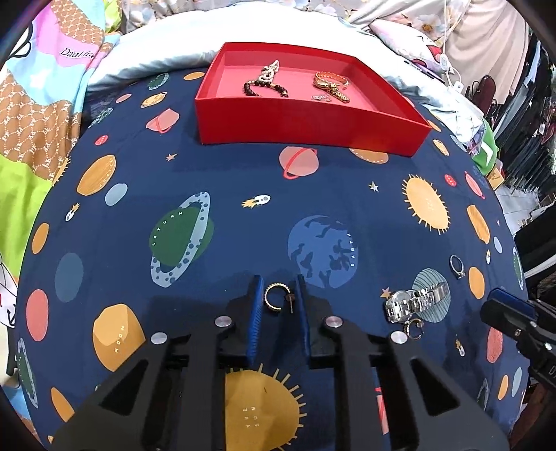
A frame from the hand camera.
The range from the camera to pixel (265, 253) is 13.9 centimetres.
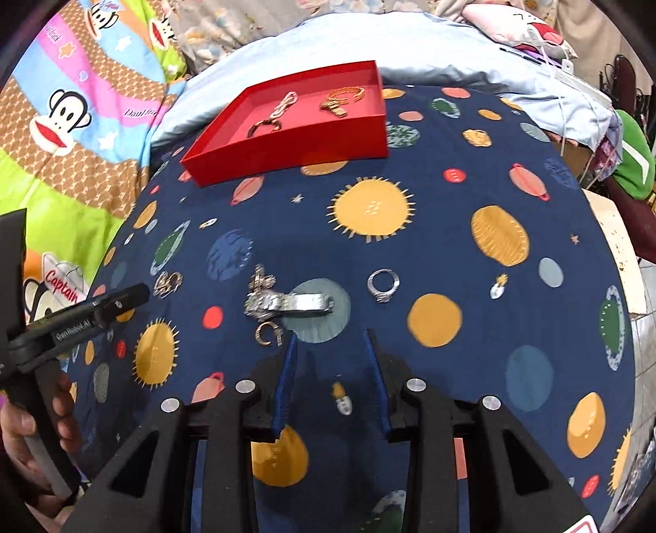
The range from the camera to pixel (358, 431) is 12.9 centimetres.
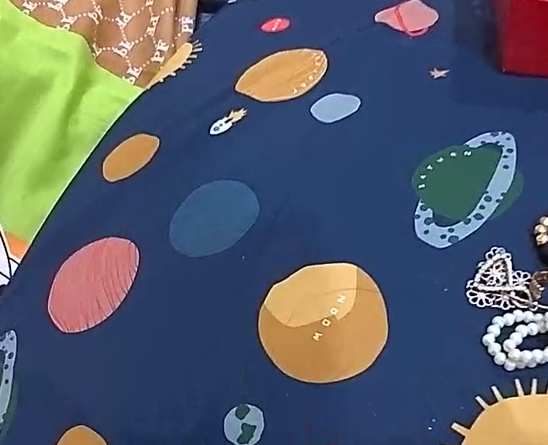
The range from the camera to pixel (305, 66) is 27.3 centimetres.
